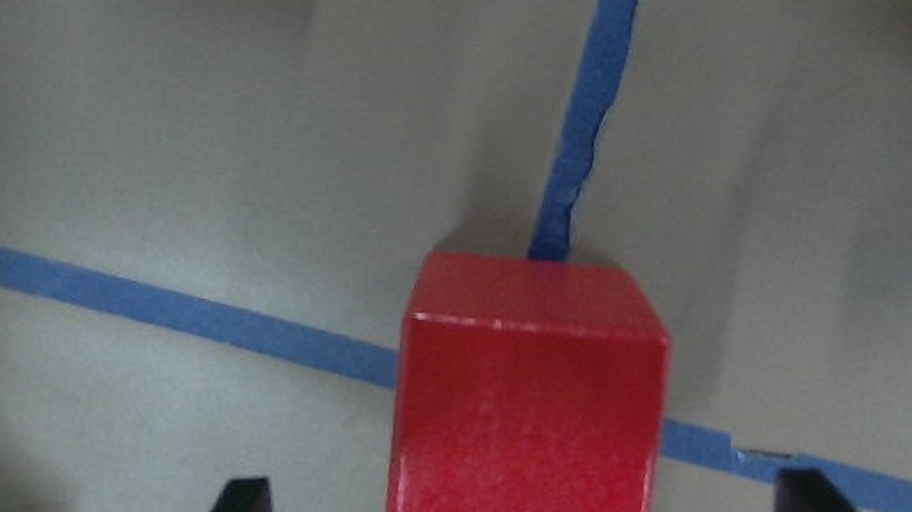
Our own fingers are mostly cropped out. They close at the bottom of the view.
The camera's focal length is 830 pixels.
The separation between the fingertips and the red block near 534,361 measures 3 centimeters.
